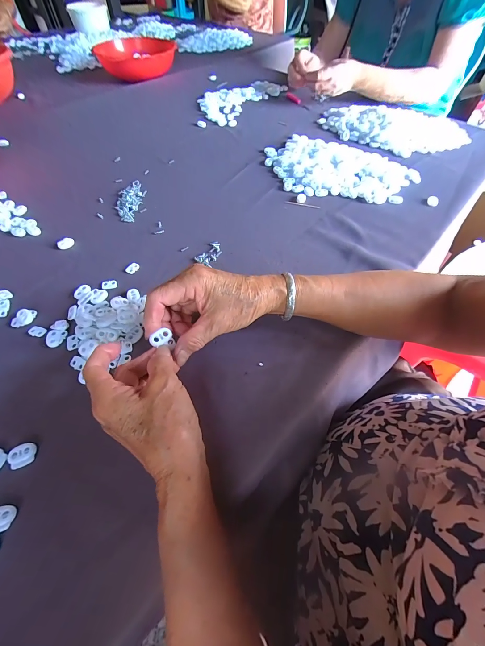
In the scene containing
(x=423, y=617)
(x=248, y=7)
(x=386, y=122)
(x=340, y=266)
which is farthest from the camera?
(x=248, y=7)

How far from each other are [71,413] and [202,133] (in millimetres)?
641

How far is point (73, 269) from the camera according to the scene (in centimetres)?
38.4

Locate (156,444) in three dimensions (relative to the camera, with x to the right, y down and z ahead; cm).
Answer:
(-6.0, 8.4, 19.5)

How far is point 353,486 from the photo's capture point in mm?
250

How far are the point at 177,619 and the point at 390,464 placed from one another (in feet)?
0.623

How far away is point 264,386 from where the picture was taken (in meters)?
0.297

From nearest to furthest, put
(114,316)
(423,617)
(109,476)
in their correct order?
1. (423,617)
2. (109,476)
3. (114,316)

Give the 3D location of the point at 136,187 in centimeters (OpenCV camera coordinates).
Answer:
(-18.9, -24.3, 50.1)

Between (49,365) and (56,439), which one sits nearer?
(56,439)

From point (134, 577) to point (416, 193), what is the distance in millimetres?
658

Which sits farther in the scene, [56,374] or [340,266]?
[340,266]

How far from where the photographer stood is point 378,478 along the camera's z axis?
0.241m

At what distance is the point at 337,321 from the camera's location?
31.4 cm

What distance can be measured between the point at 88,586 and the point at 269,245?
0.411 m

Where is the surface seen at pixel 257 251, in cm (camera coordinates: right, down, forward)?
(2.3, -10.7, 41.8)

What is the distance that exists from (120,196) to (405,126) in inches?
24.49

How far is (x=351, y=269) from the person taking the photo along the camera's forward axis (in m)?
0.404

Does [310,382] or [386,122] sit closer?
[310,382]

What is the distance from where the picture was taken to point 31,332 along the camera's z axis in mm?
328

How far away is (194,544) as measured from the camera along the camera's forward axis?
0.177 meters

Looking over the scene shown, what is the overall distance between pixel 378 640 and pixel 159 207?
54.7 centimetres

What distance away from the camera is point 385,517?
0.733 feet
